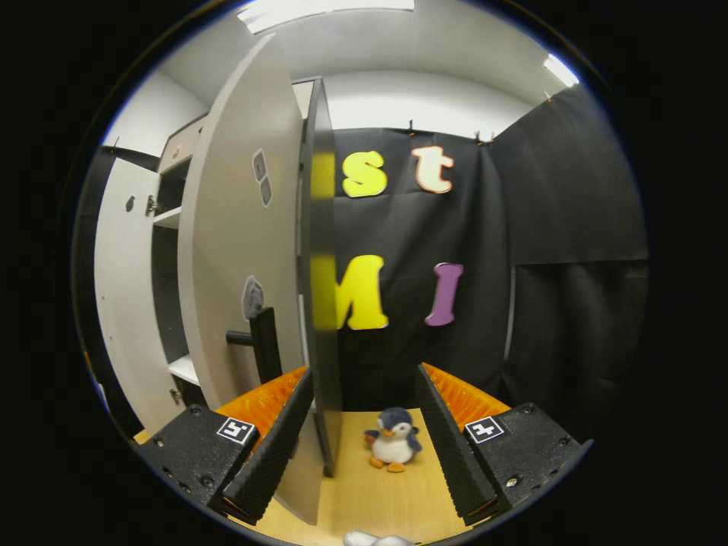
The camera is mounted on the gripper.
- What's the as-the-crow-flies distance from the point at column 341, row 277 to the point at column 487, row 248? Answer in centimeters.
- approx 63.3 cm
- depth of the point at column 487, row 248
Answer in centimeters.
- Around 87.5 cm.
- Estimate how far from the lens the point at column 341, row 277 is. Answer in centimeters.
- Around 87.2 cm.
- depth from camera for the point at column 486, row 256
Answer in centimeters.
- About 87.7 cm from the camera.
